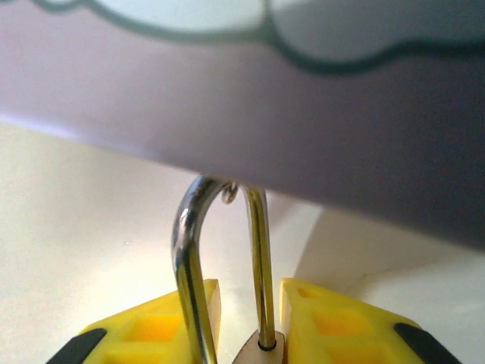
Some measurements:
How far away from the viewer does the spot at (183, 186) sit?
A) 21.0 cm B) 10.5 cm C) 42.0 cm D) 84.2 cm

B

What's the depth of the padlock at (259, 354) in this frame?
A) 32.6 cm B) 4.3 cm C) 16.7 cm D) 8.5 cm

D

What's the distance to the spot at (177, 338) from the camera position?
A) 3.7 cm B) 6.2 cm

B

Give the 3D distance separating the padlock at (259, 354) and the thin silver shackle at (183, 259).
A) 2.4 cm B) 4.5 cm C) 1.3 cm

B

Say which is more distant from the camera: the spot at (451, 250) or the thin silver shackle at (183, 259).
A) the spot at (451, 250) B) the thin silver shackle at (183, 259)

A

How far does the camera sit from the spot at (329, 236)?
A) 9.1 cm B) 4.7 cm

A

